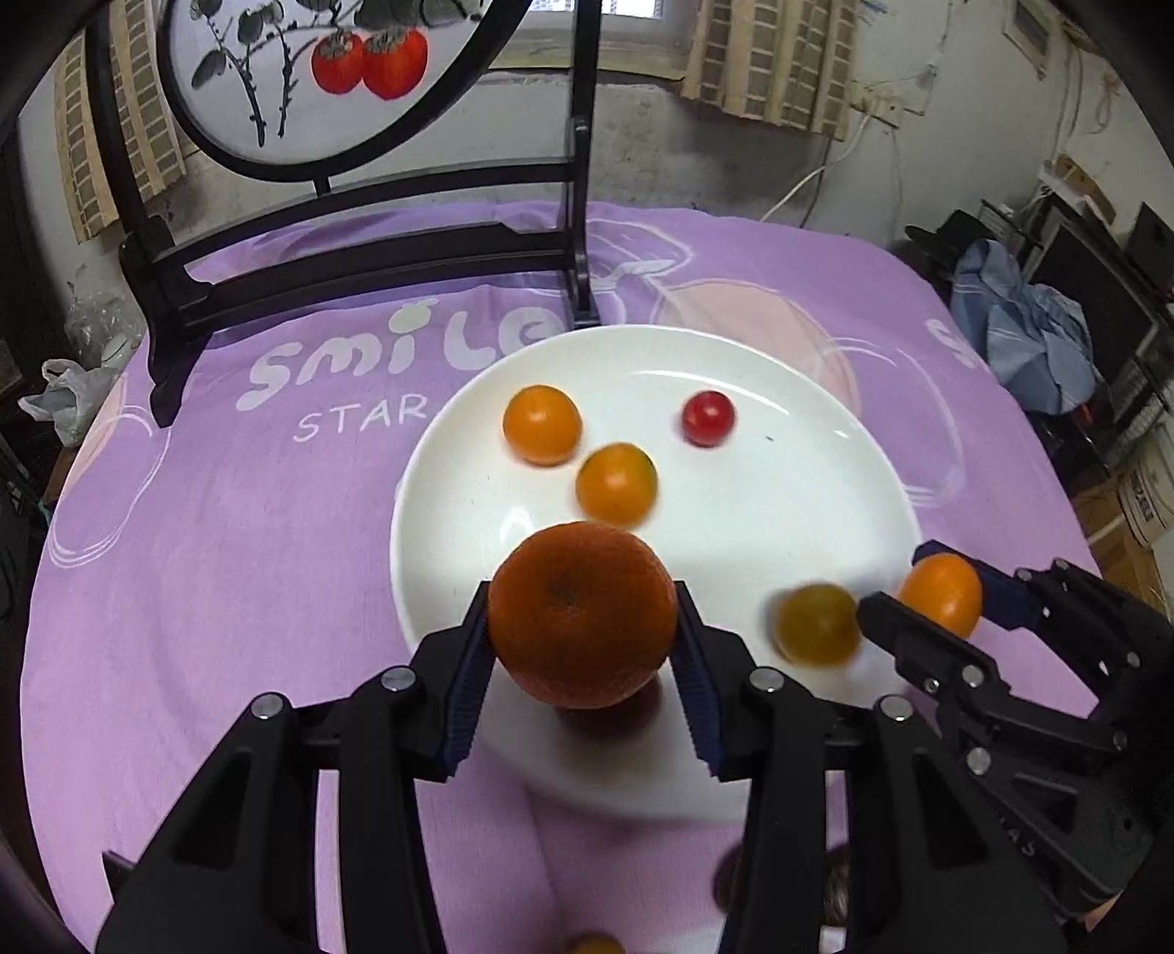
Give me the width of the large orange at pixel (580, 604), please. ~4.3 cm
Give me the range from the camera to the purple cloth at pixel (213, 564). ~18.4 cm
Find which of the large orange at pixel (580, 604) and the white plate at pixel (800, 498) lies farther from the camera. The white plate
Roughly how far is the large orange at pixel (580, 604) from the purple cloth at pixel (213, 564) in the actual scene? ~22.2 cm
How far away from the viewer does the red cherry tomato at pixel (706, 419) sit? ~22.8 cm
